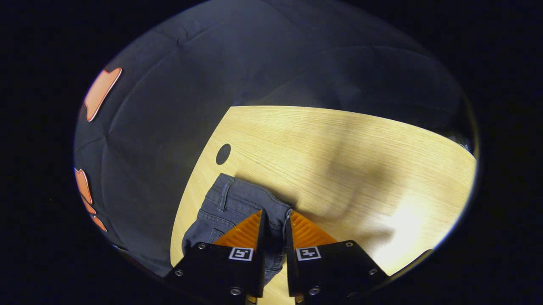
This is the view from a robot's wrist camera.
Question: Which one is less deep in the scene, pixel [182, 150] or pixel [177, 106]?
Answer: pixel [177, 106]

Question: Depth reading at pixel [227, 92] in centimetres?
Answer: 34.6 cm

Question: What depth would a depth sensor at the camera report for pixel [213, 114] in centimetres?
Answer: 34.8 cm

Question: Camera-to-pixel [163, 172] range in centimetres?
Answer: 28.7 cm

